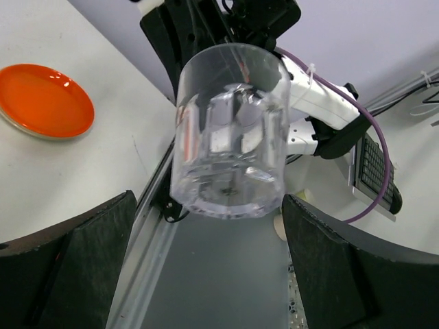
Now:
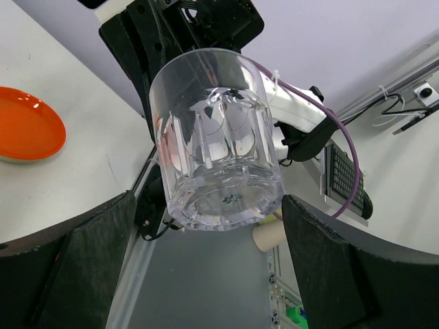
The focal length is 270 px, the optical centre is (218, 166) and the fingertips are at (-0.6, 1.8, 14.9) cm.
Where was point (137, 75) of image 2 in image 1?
[171, 64]
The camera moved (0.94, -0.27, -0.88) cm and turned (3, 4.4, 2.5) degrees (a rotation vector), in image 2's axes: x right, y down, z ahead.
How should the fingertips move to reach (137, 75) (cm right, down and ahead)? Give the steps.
In image 1: (171, 64)
Lens distortion: small
Without the rotation = (171, 64) rotated by (-3, -4.4, -2.5) degrees = (146, 81)
Disparity in x = 146 - 137 = 9 px, too small to triangulate
Estimated depth ~ 21.8 cm
Right of the camera = (x - centre x) * depth / focal length = (137 - 218) * 21.8 / 270 = -6.5 cm
Down from the camera = (y - centre y) * depth / focal length = (75 - 166) * 21.8 / 270 = -7.3 cm
Offset = (right, down, depth) - fingertips = (-6.5, -7.3, 21.8) - (-0.6, 1.8, 14.9) = (-5.9, -9.1, 6.9) cm
Between the fingers? no
